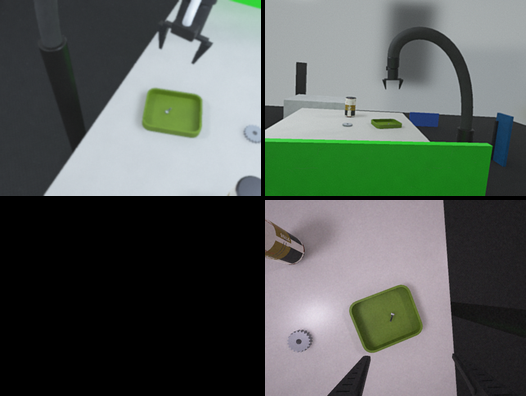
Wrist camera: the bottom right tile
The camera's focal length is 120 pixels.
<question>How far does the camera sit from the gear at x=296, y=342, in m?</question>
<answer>approximately 0.280 metres</answer>
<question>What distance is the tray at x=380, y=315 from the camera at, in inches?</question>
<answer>approximately 11.8 inches</answer>
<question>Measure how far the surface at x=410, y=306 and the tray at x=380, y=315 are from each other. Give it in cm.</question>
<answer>approximately 8.1 centimetres</answer>
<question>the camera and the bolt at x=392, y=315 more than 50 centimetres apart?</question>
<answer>nope</answer>
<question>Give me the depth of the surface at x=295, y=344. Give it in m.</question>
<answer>approximately 0.280 metres</answer>
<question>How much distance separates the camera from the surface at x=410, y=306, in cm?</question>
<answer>approximately 30.5 centimetres</answer>
